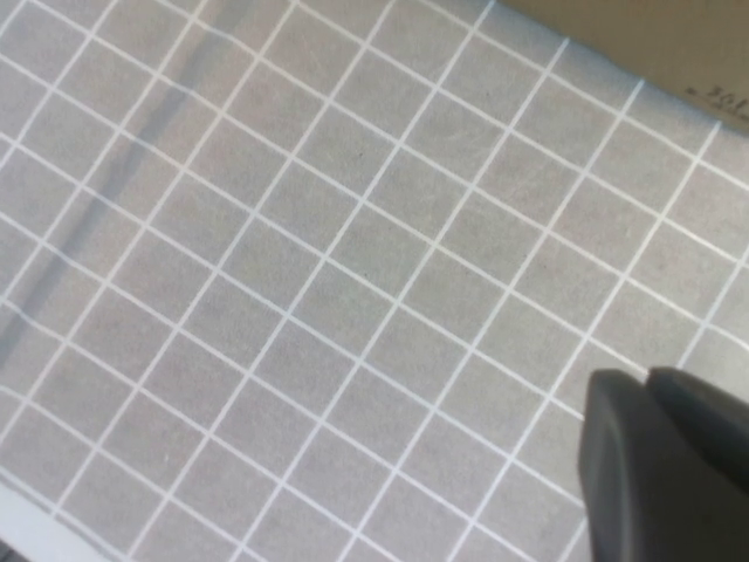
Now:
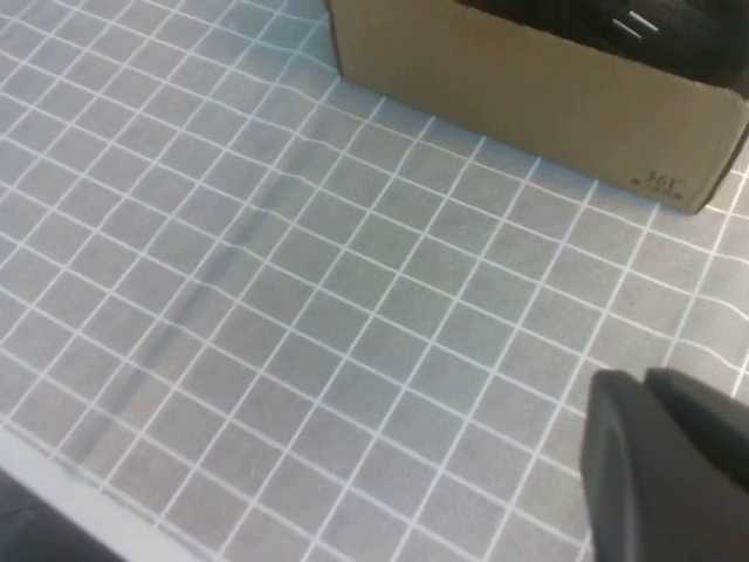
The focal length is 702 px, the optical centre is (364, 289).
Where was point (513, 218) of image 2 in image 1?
[523, 128]
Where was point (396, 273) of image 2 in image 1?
[358, 200]
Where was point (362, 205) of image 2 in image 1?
[318, 91]
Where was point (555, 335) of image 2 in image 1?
[555, 305]
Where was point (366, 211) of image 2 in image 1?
[324, 101]
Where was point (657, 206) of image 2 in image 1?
[716, 127]
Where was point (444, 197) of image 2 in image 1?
[432, 87]
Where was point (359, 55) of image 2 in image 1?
out of view
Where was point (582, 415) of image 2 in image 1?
[574, 414]
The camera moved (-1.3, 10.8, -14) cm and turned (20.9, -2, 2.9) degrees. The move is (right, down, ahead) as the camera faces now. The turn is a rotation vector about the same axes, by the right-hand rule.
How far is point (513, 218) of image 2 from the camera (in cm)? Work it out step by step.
In image 1: (523, 128)
Lens distortion: small
Corrected for the turn = (523, 128) rotated by (-20.9, 2, -2.9) degrees = (544, 379)
Parallax in y = 379 − 218 = 161 px
Pixels from centre = 379 − 289 = 90 px
Depth = (focal length × move down − pixels from centre × move ahead) / parallax = (702 × 10.8 − 90 × (-14)) / 161 = (7581.6 − (-1260)) / 161 = 8841.6 / 161 = 54.9 cm
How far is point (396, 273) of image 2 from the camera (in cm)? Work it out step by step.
In image 1: (358, 200)
Lens distortion: small
Corrected for the turn = (358, 200) rotated by (-20.9, 2, -2.9) degrees = (385, 460)
Parallax in y = 460 − 273 = 187 px
Pixels from centre = 460 − 289 = 171 px
Depth = (focal length × move down − pixels from centre × move ahead) / parallax = (702 × 10.8 − 171 × (-14)) / 187 = (7581.6 − (-2394)) / 187 = 9975.6 / 187 = 53.3 cm
